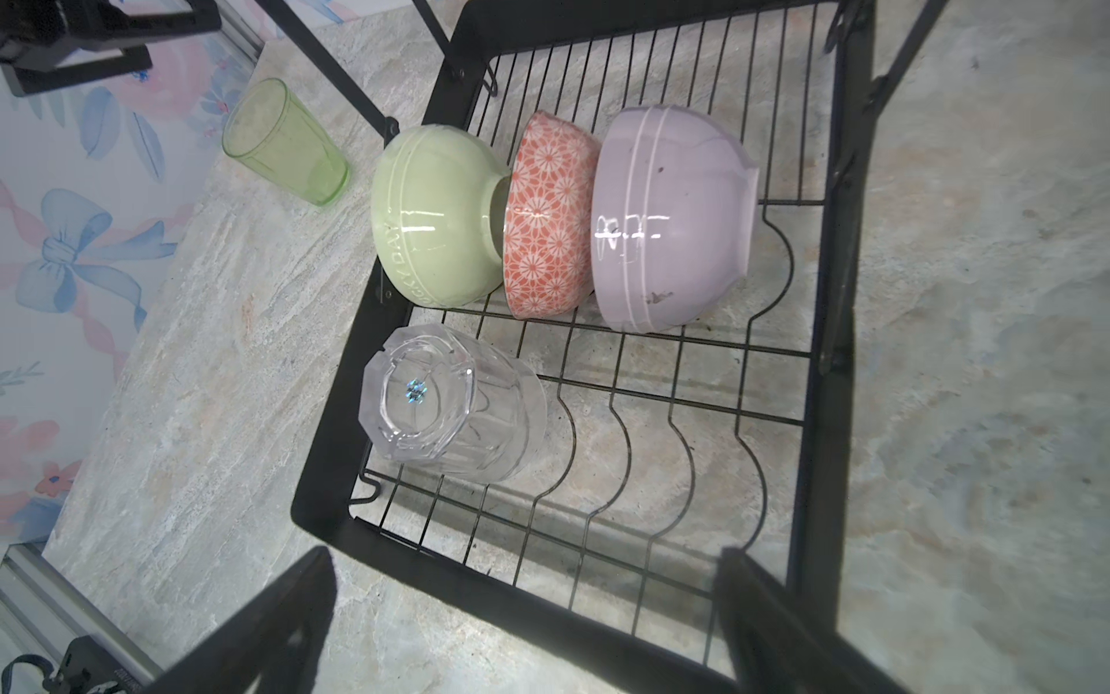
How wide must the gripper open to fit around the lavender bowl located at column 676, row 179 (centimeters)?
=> 7.2 cm, roughly.
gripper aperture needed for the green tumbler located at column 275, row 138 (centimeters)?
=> I'd say 7.0 cm.
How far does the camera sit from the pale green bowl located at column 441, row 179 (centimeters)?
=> It's roughly 22.2 cm from the lens.
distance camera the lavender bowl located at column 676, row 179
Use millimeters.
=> Estimated at 167 mm.
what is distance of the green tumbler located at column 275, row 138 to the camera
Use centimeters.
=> Estimated at 34.9 cm.
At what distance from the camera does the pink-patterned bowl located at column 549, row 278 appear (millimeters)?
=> 208 mm from the camera.
